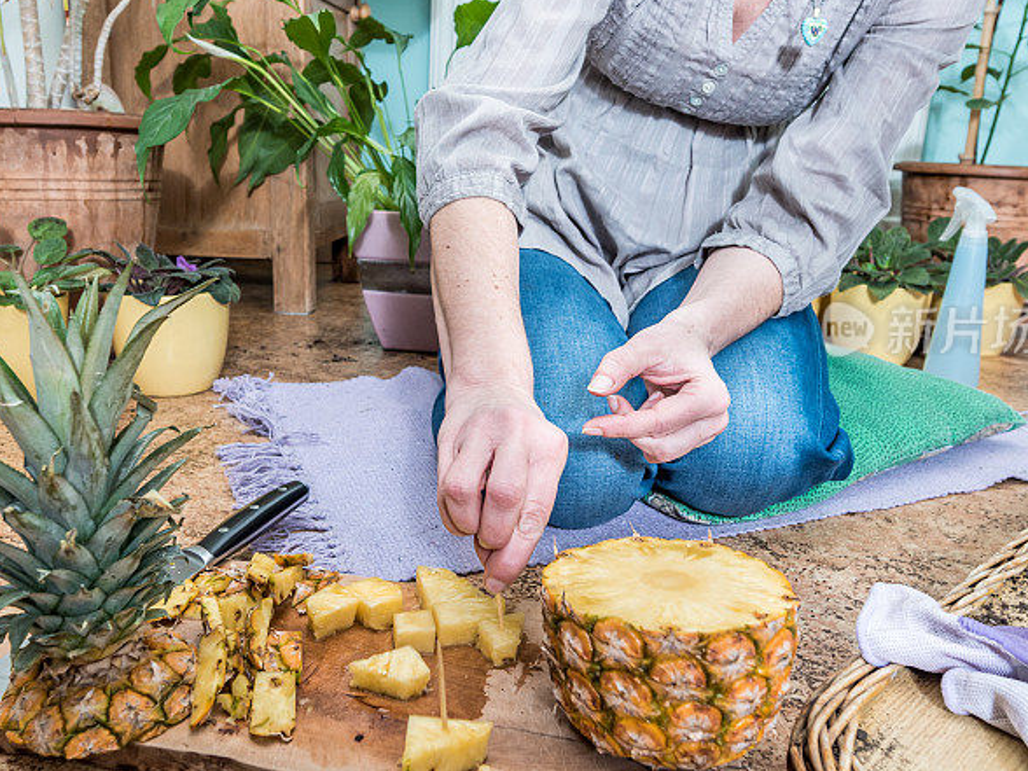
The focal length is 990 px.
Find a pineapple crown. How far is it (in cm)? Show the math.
Pixel: (70, 479)
Edge pixels: (77, 661), (88, 280)
Apparent size = √((88 - 77)² + (661 - 280)²) = 381 px
Actual size ≈ 16.7 cm
Distance = focal length × actual size / apparent size = 990 × 16.7 / 381 = 43.4 cm
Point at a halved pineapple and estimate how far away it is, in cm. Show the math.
Pixel: (668, 647)
Edge pixels: (544, 609), (785, 684)
Apparent size = √((785 - 544)² + (684 - 609)²) = 252 px
Actual size ≈ 11.2 cm
Distance = focal length × actual size / apparent size = 990 × 11.2 / 252 = 44.0 cm
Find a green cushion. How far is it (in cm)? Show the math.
Pixel: (883, 427)
Edge pixels: (656, 507), (985, 392)
Apparent size = √((985 - 656)² + (507 - 392)²) = 349 px
Actual size ≈ 34.1 cm
Distance = focal length × actual size / apparent size = 990 × 34.1 / 349 = 96.7 cm
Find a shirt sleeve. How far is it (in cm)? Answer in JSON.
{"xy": [864, 118], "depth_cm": 76.0}
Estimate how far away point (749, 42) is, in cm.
73.5
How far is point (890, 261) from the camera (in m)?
1.37
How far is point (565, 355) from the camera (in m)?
0.73
